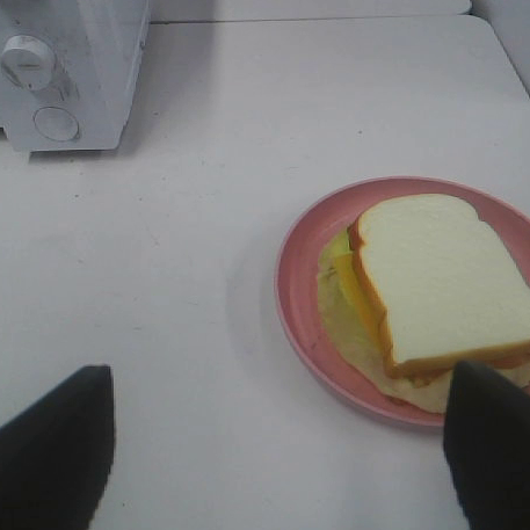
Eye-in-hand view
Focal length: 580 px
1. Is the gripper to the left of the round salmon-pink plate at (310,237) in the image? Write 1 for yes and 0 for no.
1
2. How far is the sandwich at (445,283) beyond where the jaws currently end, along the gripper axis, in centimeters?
23.5
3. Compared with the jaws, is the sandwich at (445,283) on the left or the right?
right
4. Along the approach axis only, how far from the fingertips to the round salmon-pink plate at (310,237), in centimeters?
31.4
